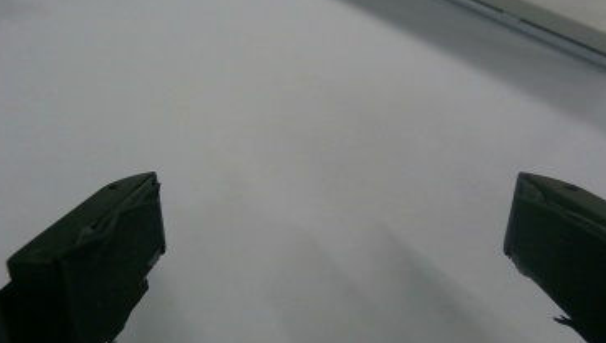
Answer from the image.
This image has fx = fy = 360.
Prompt: Relative to the camera, is point (334, 202) farther off than point (243, 104)?
Response: No.

Prompt: Relative to the camera, is point (587, 276) farther off than point (32, 162)?
Response: No.

Prompt: Is the separation between point (139, 327) and the camera under 28 centimetres?
Response: Yes.

Prompt: Can you tell if point (227, 297) is more than 6 centimetres away from the camera?
Response: Yes.

